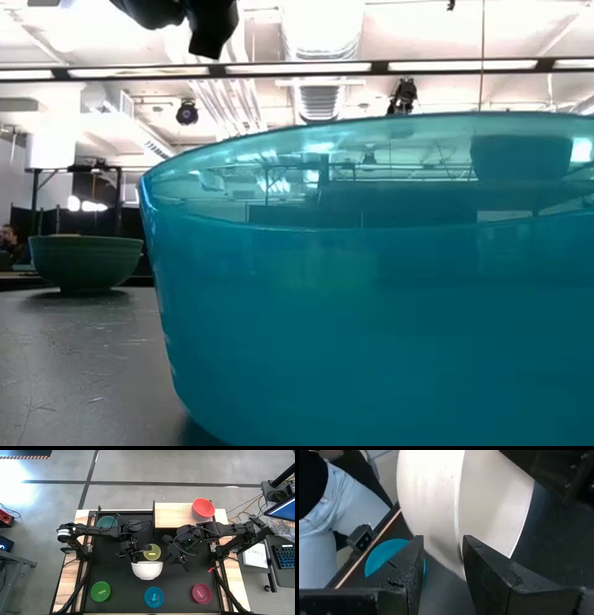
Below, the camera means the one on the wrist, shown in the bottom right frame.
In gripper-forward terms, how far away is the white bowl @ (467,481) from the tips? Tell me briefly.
To be level with the white bowl @ (467,481), the gripper must still advance 10.6 centimetres.
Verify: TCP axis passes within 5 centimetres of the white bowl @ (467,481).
Yes.
